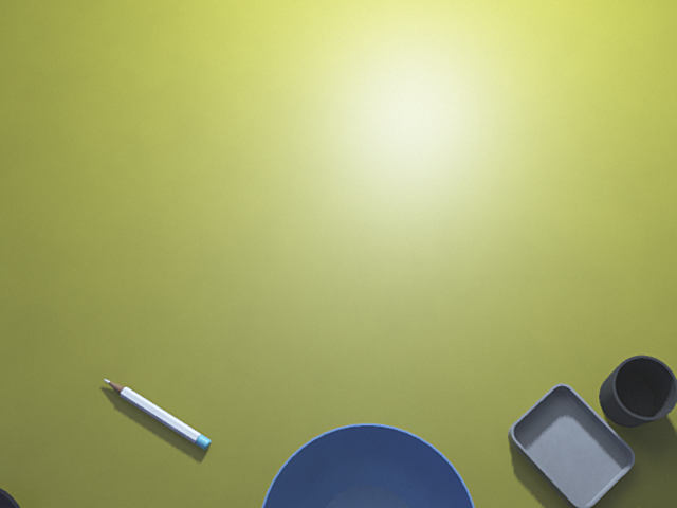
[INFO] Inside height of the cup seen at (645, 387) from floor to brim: 0.05 m
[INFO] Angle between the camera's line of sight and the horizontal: 70°
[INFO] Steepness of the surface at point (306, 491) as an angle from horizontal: 50°
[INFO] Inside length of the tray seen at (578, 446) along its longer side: 0.08 m
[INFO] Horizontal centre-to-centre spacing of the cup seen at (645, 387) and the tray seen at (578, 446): 0.06 m
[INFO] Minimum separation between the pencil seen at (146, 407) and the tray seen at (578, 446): 0.24 m
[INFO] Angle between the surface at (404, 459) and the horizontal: 58°
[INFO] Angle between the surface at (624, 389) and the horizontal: 0°
